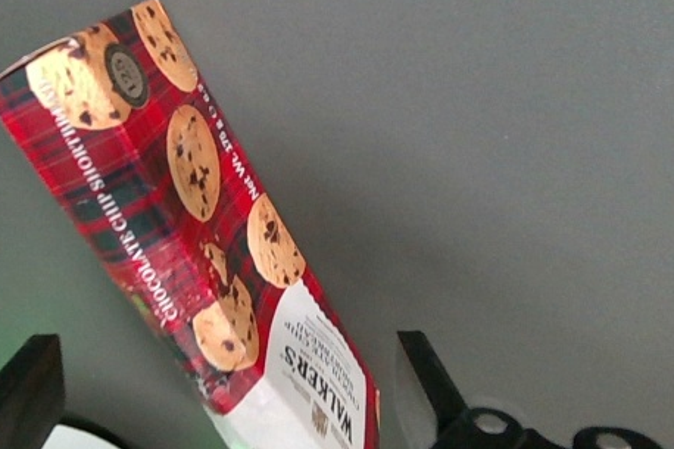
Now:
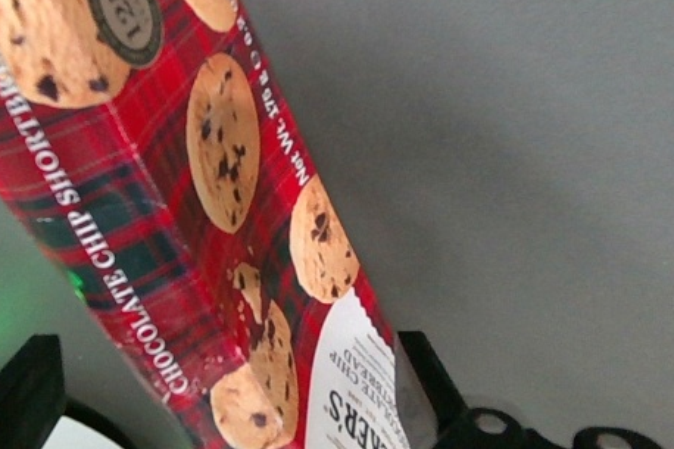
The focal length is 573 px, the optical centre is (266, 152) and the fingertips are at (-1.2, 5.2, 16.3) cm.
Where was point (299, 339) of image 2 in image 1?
[259, 307]
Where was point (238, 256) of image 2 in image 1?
[207, 238]
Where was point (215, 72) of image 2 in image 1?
[184, 116]
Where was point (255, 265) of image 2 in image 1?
[221, 248]
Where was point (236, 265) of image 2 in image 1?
[206, 242]
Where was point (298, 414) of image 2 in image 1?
[258, 351]
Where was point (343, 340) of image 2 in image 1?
[296, 316]
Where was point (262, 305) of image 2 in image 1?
[227, 275]
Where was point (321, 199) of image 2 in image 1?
[270, 211]
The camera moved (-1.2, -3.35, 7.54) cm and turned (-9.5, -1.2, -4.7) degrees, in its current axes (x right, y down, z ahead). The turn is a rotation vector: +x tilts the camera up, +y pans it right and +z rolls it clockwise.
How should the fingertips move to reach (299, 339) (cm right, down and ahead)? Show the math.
Same point in image 1: (259, 307)
Lens distortion: small
Corrected for the turn = (259, 307) rotated by (9.5, 1.2, 4.7) degrees = (263, 208)
Shift in y = 208 - 339 = -131 px
Pixels from centre = 208 - 152 = 56 px
Depth = (focal length * move down - pixels from centre * move ahead) / shift = (573 * (-3.35) - 56 * 7.54) / (-131) = (-1919.55 - 422.24) / (-131) = -2341.79 / (-131) = 17.9 cm
Right of the camera = (x - centre x) * depth / focal length = (299 - 266) * 17.9 / 573 = 1.0 cm
Down from the camera = (y - centre y) * depth / focal length = (339 - 152) * 17.9 / 573 = 5.8 cm
From the fingertips = (right, down, depth) - fingertips = (1.0, 5.8, 17.9) - (-1.2, 5.2, 16.3) = (2.2, 0.6, 1.6) cm
Between the fingers? maybe
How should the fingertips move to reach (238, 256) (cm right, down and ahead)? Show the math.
Same point in image 1: (207, 238)
Lens distortion: small
Corrected for the turn = (207, 238) rotated by (9.5, 1.2, 4.7) degrees = (217, 138)
Shift in y = 138 - 256 = -118 px
Pixels from centre = 138 - 152 = -14 px
Depth = (focal length * move down - pixels from centre * move ahead) / shift = (573 * (-3.35) - (-14) * 7.54) / (-118) = (-1919.55 - (-105.56)) / (-118) = -1813.99 / (-118) = 15.4 cm
Right of the camera = (x - centre x) * depth / focal length = (238 - 266) * 15.4 / 573 = -0.8 cm
Down from the camera = (y - centre y) * depth / focal length = (256 - 152) * 15.4 / 573 = 2.8 cm
From the fingertips = (right, down, depth) - fingertips = (-0.8, 2.8, 15.4) - (-1.2, 5.2, 16.3) = (0.4, -2.4, -0.9) cm
Between the fingers? no
